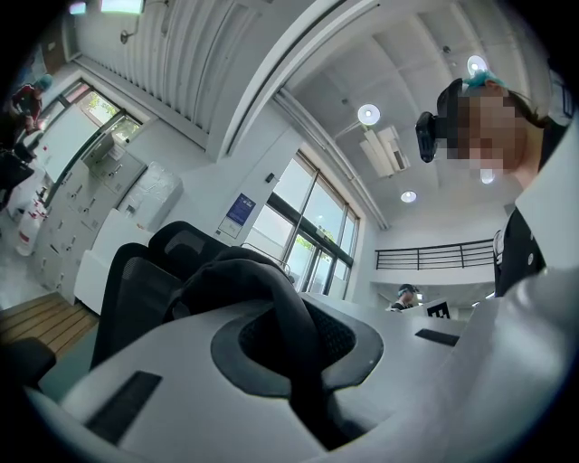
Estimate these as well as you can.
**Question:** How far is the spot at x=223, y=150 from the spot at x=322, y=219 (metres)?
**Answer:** 2.90 meters

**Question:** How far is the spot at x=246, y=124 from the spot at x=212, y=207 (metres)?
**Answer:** 1.24 meters

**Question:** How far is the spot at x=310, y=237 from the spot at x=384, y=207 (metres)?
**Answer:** 3.98 meters

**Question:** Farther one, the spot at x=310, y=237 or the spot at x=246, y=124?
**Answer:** the spot at x=310, y=237

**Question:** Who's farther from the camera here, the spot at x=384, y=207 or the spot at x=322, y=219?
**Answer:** the spot at x=384, y=207

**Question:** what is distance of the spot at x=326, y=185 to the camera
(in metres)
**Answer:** 4.17 meters

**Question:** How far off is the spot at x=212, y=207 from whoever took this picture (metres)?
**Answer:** 1.80 meters

